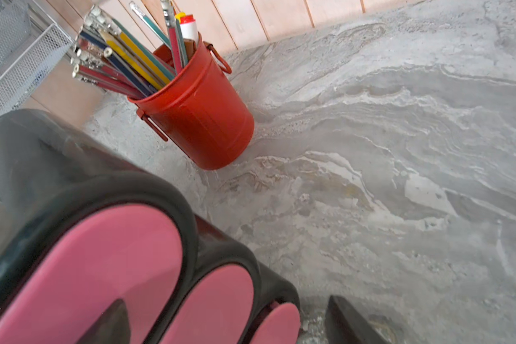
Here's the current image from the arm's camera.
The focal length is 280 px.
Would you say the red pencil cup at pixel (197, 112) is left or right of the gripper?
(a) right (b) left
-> (b) left
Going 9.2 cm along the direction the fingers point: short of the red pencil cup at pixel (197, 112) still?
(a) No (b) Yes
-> (b) Yes
